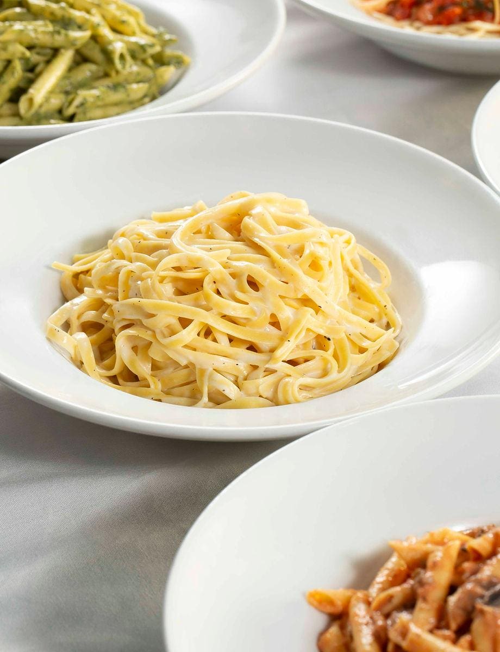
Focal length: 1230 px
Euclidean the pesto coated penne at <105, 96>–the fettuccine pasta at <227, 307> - 0.260 m
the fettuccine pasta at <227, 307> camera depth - 0.629 m
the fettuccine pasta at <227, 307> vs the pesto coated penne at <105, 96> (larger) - The fettuccine pasta
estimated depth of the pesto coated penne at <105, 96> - 0.827 m
